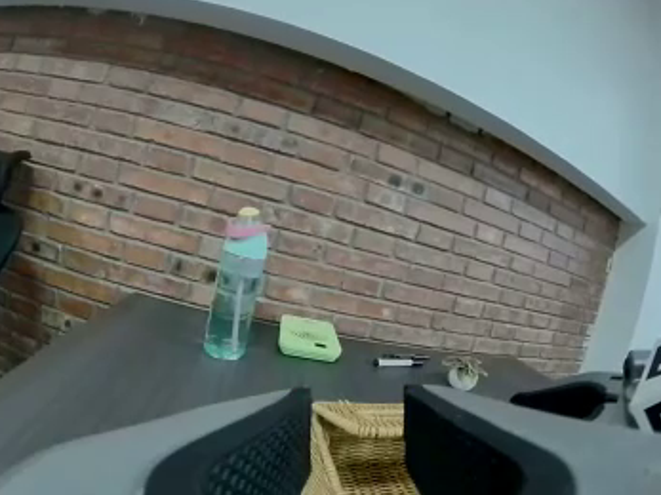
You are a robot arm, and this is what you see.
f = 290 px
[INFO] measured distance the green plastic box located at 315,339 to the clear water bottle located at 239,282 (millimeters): 225
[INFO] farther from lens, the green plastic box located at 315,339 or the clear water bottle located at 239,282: green plastic box
